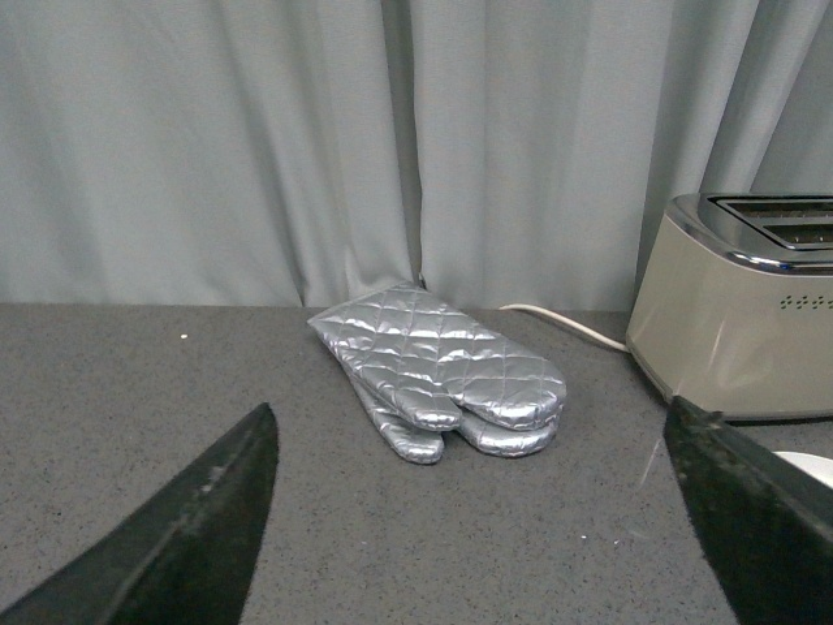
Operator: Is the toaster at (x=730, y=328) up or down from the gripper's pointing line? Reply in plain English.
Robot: In the gripper frame, the vertical direction toward the toaster at (x=730, y=328) is down.
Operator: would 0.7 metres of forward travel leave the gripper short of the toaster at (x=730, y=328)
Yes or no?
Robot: no
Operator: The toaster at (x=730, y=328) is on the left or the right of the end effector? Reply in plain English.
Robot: The side of the gripper that the toaster at (x=730, y=328) is on is the right.
